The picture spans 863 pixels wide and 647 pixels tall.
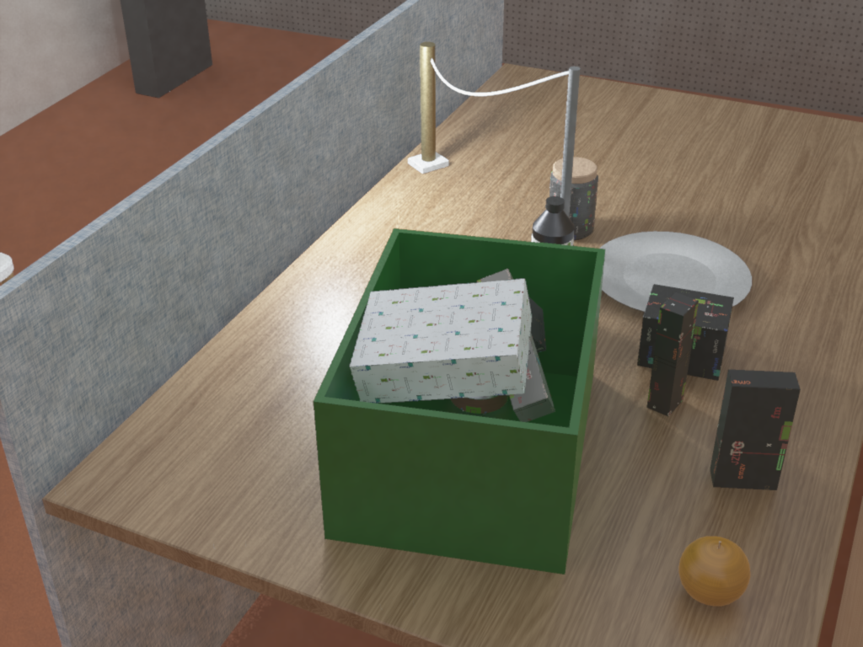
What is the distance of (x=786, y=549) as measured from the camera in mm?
1375

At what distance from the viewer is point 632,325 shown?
1771mm

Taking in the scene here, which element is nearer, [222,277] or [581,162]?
[222,277]

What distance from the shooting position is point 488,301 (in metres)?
1.385

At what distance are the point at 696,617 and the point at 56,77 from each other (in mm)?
3448

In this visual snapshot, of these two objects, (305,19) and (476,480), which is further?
(305,19)

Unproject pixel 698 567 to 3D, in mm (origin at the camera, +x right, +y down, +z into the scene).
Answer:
(303, 277, 1270)

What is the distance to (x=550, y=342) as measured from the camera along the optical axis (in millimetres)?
1634

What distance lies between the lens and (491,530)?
4.352 ft

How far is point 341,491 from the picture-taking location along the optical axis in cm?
134.1

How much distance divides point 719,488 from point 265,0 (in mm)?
3681

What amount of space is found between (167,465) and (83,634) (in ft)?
1.099

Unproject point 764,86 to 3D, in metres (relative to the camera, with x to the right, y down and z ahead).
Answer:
(1.196, -0.851, 4.011)

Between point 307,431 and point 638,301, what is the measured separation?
59.5 cm

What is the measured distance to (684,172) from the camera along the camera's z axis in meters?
2.203

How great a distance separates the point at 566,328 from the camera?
1615 mm

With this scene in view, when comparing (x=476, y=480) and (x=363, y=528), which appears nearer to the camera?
(x=476, y=480)

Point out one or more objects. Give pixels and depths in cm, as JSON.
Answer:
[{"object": "box", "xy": [753, 429], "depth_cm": 140.5}]
